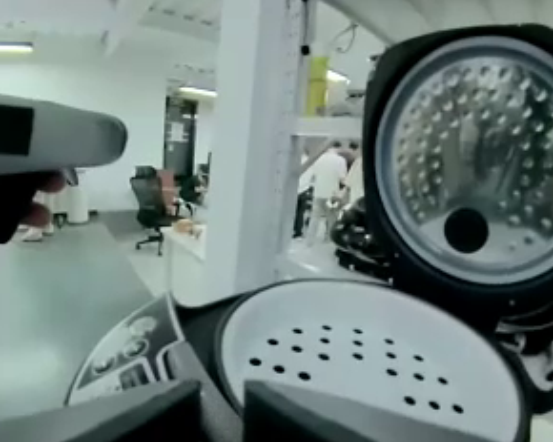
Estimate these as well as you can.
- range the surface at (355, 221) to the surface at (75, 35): 4.31 meters.
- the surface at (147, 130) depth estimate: 3.89 meters.
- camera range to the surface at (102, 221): 3.65 meters.
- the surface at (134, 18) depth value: 2.27 meters.
